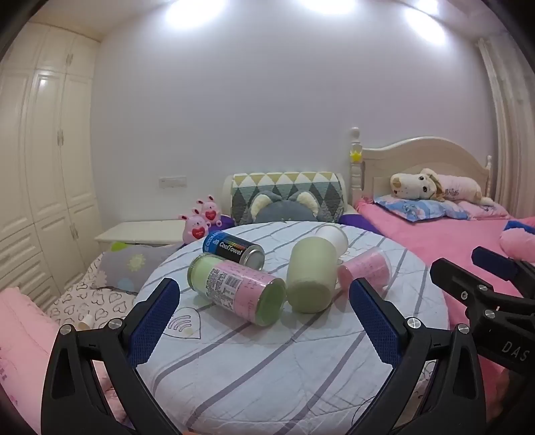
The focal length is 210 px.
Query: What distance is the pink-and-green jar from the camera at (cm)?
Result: roughly 22.7 cm
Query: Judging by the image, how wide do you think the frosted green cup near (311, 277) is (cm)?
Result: roughly 6.8 cm
